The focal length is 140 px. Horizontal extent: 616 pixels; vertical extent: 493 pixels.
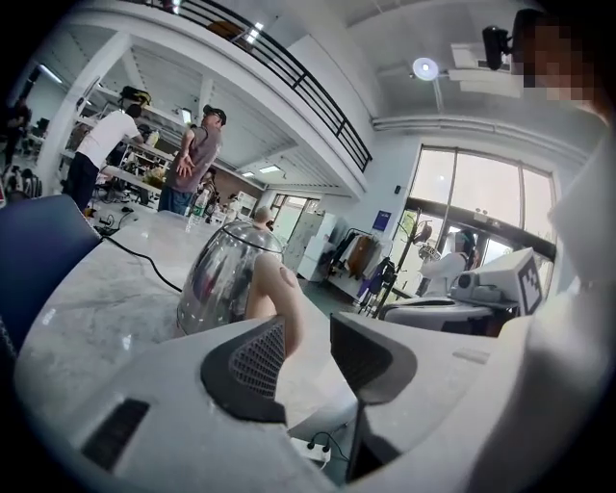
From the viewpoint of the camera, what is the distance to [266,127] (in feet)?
8.037

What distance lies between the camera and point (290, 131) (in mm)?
1945

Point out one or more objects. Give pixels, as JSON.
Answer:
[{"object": "kettle", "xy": [223, 280]}]

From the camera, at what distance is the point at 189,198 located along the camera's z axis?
1.054m

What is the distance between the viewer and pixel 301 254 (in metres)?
3.690

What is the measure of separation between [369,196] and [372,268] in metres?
1.796

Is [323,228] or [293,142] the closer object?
[293,142]

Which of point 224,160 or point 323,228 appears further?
point 224,160

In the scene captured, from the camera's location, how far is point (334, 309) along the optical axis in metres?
2.424

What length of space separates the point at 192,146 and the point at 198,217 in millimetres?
646

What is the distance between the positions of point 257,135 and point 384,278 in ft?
13.523

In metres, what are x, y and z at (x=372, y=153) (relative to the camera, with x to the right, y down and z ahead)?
(1.780, -2.534, 3.539)

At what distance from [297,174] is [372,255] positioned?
3.204 m

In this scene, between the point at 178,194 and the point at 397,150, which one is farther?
the point at 397,150

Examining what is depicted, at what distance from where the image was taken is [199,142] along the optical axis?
33.79 inches

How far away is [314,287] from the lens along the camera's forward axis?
123.89 inches

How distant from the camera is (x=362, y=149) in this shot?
10.690 feet

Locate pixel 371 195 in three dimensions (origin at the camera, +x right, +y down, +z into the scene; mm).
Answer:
(1527, -1166, 3325)
